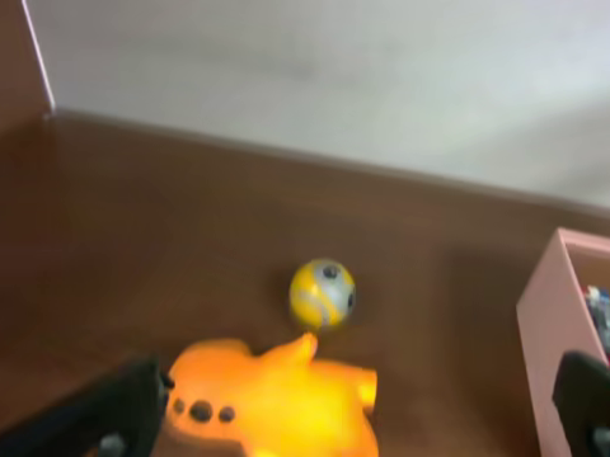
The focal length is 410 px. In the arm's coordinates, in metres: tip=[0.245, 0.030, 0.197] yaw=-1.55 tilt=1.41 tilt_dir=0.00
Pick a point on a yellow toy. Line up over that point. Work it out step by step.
Yellow toy: pixel (320, 292)
Spot straight below the gripper: below the picture
Offset right in the picture ~ -0.012 m
Offset up in the picture ~ 0.189 m
Picture right, in the arm's axes = (cos(yaw), sin(yaw)) = (cos(-1.55), sin(-1.55)) = (0.021, -1.000)
Picture up, in the arm's axes = (-sin(yaw), cos(yaw)) = (1.000, 0.021)
Move = offset right * picture right + offset up * picture up = -0.012 * (0.021, -1.000) + 0.189 * (1.000, 0.021) = (0.189, 0.016) m
Target = tip + move = (0.245, 0.030) + (0.189, 0.016) = (0.434, 0.046) m
Length of the move = sqrt(0.189**2 + 0.016**2) = 0.190 m
Lined up before moving (within 0.02 m)? 0.190 >= 0.02, so no
